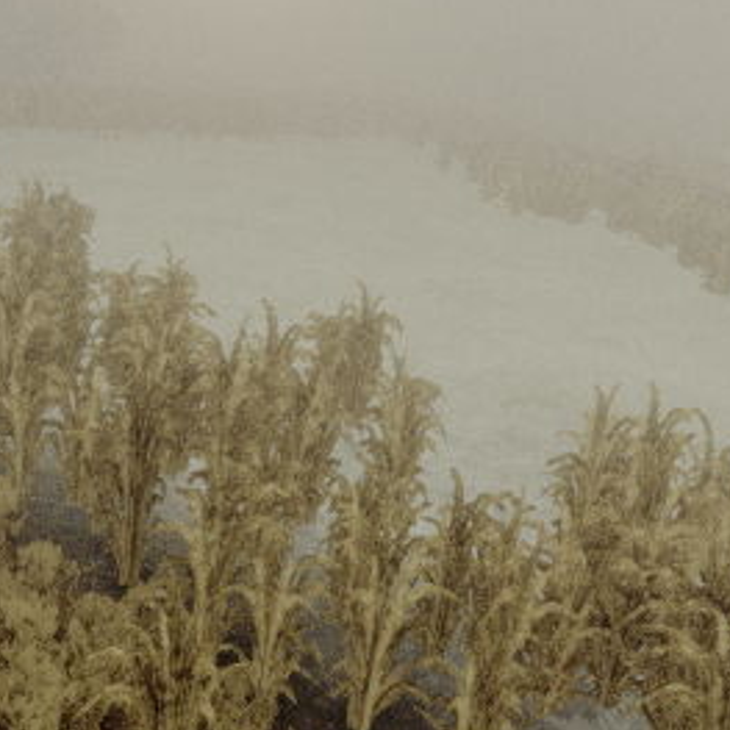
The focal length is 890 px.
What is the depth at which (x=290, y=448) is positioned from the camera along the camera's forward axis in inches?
324

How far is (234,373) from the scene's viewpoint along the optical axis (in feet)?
27.5

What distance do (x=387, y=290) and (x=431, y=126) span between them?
2544cm

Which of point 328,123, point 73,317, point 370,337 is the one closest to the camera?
point 73,317

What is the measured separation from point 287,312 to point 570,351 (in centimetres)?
494

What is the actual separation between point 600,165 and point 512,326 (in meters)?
16.2

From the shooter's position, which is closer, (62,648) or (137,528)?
(62,648)

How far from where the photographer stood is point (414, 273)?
2005cm

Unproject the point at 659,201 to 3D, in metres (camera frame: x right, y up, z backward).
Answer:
(7.49, 4.40, -24.35)

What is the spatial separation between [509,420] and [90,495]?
643 cm

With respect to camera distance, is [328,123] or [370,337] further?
[328,123]

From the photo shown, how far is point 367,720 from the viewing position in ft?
20.3

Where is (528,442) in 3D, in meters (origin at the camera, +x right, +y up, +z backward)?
(1.98, -0.93, -11.80)

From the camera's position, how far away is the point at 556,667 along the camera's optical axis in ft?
21.2

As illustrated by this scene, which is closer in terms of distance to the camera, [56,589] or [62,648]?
[62,648]

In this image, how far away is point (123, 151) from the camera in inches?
1252

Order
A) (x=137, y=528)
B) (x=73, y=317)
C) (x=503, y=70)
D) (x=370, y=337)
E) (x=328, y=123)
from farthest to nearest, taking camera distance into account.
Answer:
(x=503, y=70) > (x=328, y=123) > (x=370, y=337) > (x=73, y=317) > (x=137, y=528)

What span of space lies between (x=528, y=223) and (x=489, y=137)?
10035 millimetres

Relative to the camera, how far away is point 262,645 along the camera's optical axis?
235 inches
